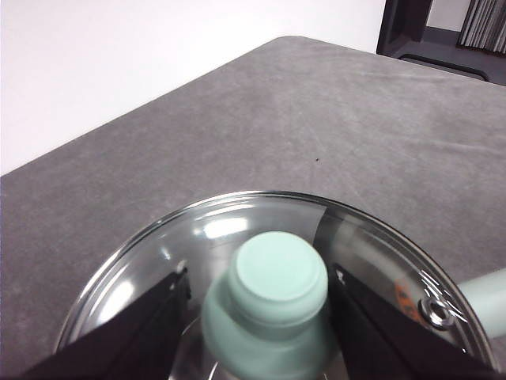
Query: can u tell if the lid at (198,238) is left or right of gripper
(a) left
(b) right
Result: a
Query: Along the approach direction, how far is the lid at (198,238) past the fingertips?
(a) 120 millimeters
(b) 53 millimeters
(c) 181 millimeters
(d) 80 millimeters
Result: b
